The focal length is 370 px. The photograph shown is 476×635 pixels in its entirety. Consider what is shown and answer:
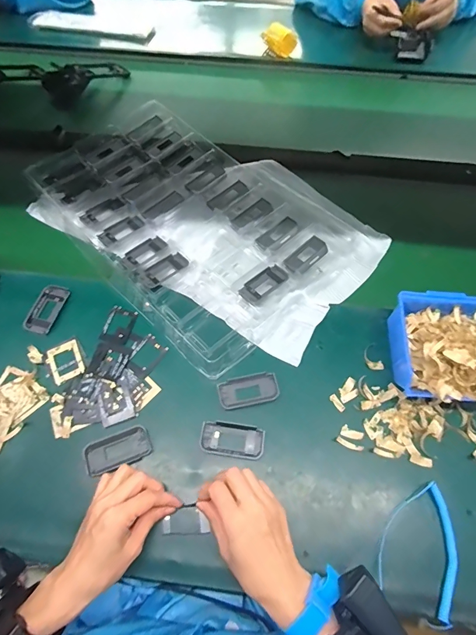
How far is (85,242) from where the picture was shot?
1.994 feet

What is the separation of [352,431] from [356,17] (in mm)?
1052

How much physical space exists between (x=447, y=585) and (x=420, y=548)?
0.126 feet

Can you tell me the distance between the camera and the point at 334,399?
47.4 cm

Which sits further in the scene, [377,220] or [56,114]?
[377,220]

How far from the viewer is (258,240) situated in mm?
593

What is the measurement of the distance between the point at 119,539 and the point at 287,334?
30.8 centimetres

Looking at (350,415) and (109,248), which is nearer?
(350,415)

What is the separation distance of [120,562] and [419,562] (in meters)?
0.308

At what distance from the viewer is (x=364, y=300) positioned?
56.6 centimetres

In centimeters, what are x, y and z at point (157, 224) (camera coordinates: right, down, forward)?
(-13.2, -15.2, 60.7)

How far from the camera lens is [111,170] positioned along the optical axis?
0.669 meters

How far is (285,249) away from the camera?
0.578m

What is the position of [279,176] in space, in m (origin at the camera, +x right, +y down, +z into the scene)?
(0.074, -0.252, 0.666)

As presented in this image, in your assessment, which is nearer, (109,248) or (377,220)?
(109,248)

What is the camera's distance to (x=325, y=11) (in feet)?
3.201

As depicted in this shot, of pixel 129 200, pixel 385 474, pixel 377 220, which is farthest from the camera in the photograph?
pixel 377 220

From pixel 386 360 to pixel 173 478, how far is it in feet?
1.023

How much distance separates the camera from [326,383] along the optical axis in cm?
48.5

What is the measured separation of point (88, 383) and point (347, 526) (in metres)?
0.354

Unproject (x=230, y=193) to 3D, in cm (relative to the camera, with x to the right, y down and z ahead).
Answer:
(-1.2, -21.2, 63.8)

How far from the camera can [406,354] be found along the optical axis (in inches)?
18.12

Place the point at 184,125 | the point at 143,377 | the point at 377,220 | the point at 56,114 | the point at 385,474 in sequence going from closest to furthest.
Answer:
the point at 385,474 < the point at 143,377 < the point at 184,125 < the point at 56,114 < the point at 377,220
